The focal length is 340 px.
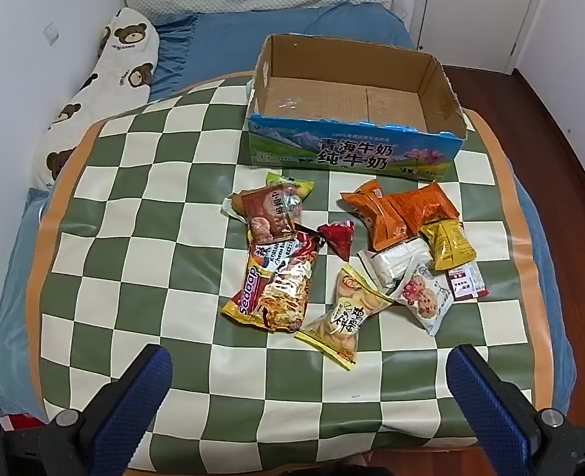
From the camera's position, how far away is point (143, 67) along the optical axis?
1267mm

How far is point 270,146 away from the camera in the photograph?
472 mm

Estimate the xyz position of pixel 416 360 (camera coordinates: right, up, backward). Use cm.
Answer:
(14.9, -14.9, -36.8)

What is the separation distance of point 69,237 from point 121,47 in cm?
128.1

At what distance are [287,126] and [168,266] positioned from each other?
246mm

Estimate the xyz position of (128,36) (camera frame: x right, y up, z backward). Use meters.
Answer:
(-0.806, 0.971, -1.265)

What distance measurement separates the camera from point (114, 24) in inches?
49.61

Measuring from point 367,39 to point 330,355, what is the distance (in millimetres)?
1404

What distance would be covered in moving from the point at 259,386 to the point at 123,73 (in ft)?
4.705

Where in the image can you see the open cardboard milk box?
(355, 118)

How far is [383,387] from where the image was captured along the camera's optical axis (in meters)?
0.355

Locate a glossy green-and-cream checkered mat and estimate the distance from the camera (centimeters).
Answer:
[175,227], 46.3 centimeters

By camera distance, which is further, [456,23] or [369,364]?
[456,23]

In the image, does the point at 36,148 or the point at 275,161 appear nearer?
the point at 275,161

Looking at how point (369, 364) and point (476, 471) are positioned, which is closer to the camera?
point (369, 364)

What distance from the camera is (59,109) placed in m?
1.096

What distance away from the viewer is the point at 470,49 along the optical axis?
69.83 inches

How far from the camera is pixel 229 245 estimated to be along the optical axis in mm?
451

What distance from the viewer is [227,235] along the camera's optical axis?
45.8 centimetres
